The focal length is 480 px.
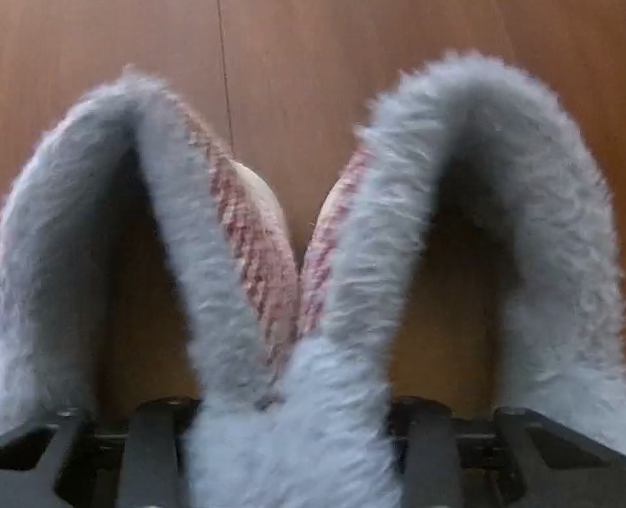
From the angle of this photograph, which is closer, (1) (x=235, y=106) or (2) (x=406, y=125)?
(2) (x=406, y=125)

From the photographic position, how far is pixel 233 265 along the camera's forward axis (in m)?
0.088

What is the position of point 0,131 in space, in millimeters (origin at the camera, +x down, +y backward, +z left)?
(-42, -139, 105)

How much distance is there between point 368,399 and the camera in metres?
0.083

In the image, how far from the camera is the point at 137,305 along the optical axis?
129 millimetres

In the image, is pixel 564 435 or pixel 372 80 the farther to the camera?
pixel 372 80

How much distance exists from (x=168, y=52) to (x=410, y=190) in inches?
3.93

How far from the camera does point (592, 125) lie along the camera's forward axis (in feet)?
0.462

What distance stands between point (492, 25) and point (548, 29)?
22 millimetres

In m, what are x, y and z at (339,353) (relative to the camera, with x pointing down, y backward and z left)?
(0.018, -0.085, -0.005)

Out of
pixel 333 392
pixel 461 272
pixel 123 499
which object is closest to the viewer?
pixel 123 499

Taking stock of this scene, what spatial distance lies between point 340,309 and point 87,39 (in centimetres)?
13.0

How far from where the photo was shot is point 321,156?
139 mm

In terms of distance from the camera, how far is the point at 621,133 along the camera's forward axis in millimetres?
141

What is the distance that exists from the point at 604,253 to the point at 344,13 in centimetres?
10.7

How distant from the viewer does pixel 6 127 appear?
139 millimetres

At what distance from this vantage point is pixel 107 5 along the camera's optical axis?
0.479ft

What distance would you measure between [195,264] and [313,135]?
6.7cm

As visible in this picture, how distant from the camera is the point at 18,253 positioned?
0.086m

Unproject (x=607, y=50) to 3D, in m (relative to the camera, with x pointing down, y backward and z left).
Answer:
(-0.074, -0.145, -0.108)

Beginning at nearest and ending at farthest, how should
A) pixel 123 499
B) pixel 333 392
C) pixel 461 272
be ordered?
pixel 123 499
pixel 333 392
pixel 461 272

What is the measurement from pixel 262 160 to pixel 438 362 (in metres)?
0.075
